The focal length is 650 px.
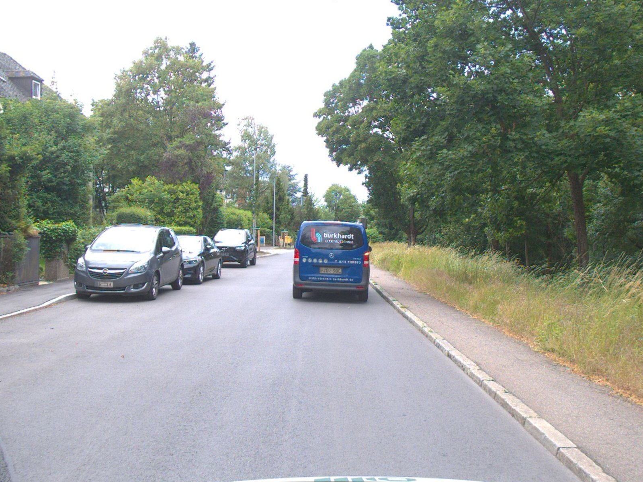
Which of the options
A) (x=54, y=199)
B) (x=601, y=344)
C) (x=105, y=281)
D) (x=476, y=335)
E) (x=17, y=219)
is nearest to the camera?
(x=601, y=344)

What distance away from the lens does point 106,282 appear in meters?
13.7

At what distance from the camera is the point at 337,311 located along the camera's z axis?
13.4m

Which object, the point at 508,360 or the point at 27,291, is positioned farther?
the point at 27,291

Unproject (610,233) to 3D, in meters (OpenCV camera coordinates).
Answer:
(11.23, -0.29, 25.04)

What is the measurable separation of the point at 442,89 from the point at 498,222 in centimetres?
612

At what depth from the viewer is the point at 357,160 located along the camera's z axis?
52.8 metres

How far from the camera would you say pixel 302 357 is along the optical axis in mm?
8264

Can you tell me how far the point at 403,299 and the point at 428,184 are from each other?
4240 millimetres

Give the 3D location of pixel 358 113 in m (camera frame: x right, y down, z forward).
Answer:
(2.96, -9.75, 52.03)

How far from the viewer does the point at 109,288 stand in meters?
14.0

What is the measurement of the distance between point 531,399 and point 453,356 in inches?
101

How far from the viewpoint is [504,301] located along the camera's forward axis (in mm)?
11827

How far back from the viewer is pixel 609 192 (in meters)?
22.1

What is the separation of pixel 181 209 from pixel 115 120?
28.6 ft

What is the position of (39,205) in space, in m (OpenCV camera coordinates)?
(-10.02, -1.19, 23.20)

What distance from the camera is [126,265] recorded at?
1397cm

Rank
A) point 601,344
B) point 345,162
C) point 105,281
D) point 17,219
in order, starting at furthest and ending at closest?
point 345,162 → point 17,219 → point 105,281 → point 601,344

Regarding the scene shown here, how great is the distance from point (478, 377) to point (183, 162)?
44.7m

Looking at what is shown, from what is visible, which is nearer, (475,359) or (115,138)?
(475,359)

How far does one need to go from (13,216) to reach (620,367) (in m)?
14.4

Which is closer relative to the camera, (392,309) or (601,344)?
(601,344)

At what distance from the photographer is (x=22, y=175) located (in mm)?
15082
